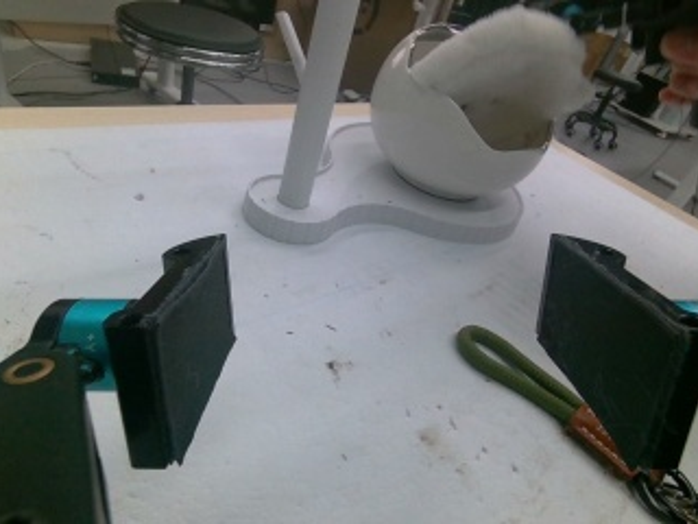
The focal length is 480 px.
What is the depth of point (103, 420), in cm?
16.8
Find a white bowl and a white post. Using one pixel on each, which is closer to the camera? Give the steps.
White bowl: at (439, 153), depth ≈ 31.4 cm
White post: at (332, 27), depth ≈ 23.3 cm
Depths: 23.3 < 31.4
Closer to the camera: white post
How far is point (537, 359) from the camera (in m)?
0.259
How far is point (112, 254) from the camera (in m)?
0.234
